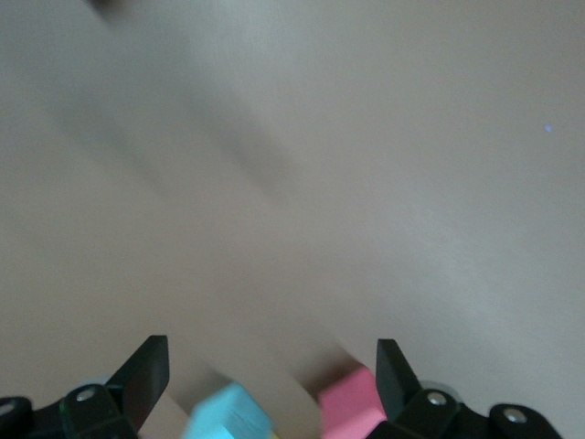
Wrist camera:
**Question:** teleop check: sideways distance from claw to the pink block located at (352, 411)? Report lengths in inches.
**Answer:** 2.4 inches right.

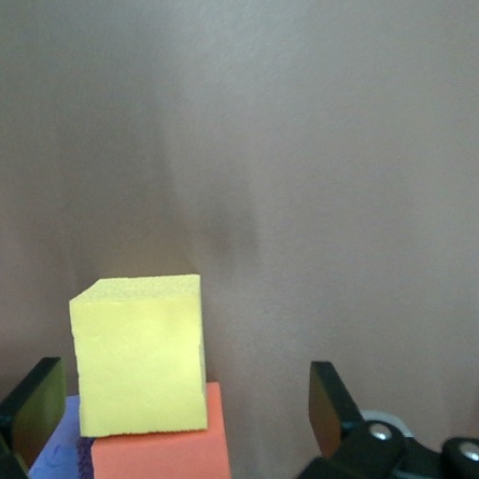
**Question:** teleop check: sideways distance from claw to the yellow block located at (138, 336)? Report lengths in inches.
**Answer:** 0.8 inches left.

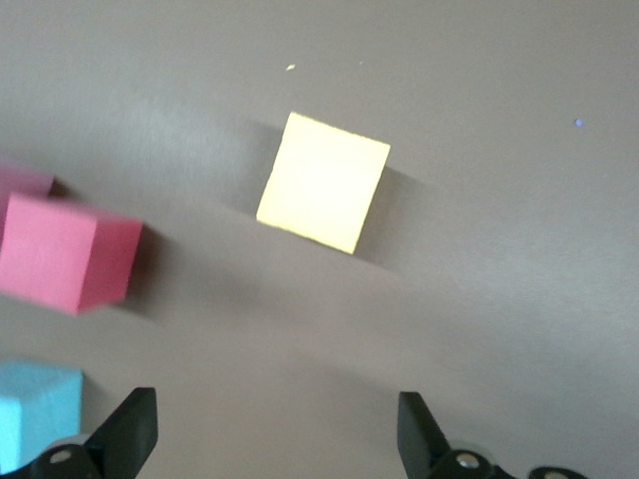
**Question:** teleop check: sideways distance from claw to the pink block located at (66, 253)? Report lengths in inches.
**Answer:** 5.4 inches left.

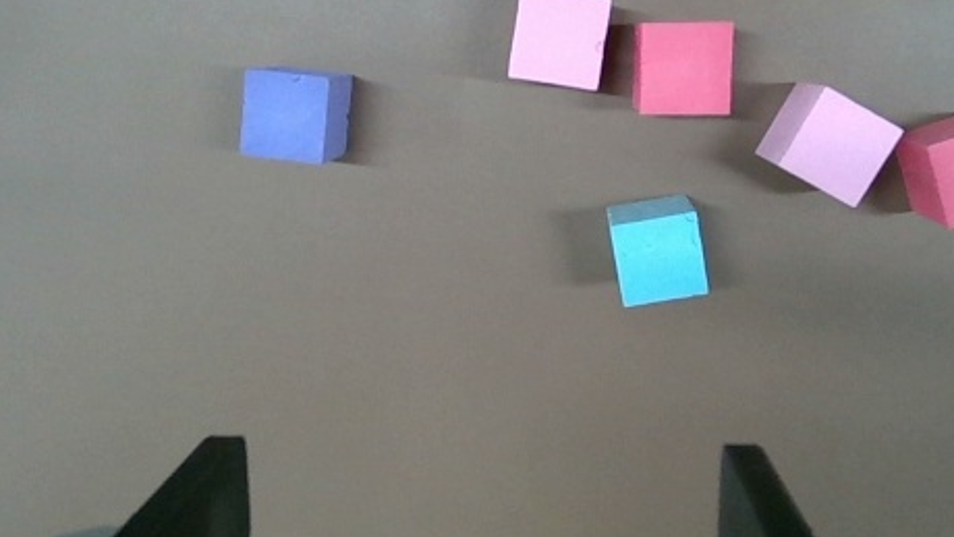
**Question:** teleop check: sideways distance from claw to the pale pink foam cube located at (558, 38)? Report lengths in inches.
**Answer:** 1.0 inches right.

